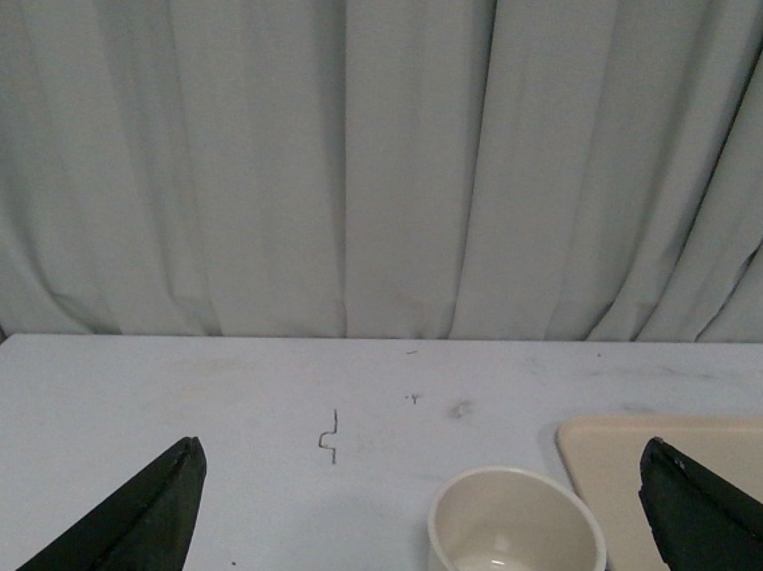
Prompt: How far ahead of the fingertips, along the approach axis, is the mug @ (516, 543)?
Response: ~167 millimeters

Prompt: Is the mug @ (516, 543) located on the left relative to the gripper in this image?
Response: no

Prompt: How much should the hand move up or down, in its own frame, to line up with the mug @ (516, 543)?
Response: down 242 millimeters

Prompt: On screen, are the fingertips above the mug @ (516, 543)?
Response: yes

